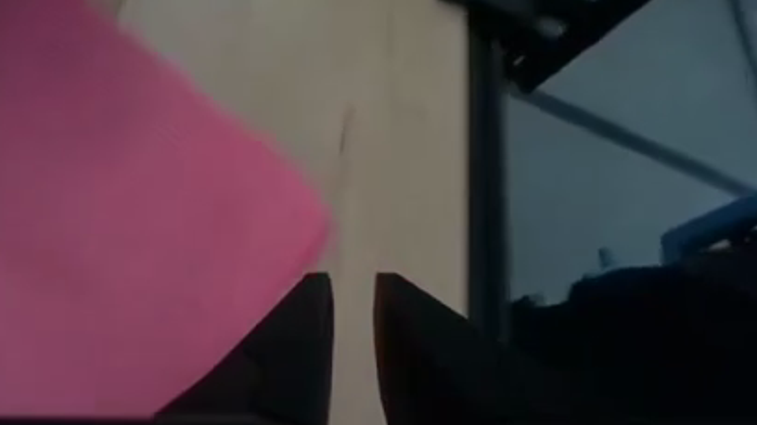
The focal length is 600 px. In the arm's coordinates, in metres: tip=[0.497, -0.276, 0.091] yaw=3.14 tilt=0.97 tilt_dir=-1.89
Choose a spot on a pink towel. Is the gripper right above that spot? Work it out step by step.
Pink towel: pixel (49, 236)
Going straight down, the gripper lands at: (225, 404)
Error right in the picture ≈ -0.056 m
Error up in the picture ≈ 0.026 m
Picture right, in the arm's axes = (cos(yaw), sin(yaw)) = (cos(3.14), sin(3.14)) = (-1.000, 0.002)
Picture up, in the arm's axes = (-sin(yaw), cos(yaw)) = (-0.002, -1.000)
Move = error right × picture right + error up × picture up = -0.056 × (-1.000, 0.002) + 0.026 × (-0.002, -1.000) = (0.056, -0.026) m
Goal = tip + move = (0.497, -0.276) + (0.056, -0.026) = (0.553, -0.302) m
Length of the move = √(0.056² + (-0.026)²) = 0.062 m
Lined up (within 0.02 m)? 0.062 ≥ 0.02, so no
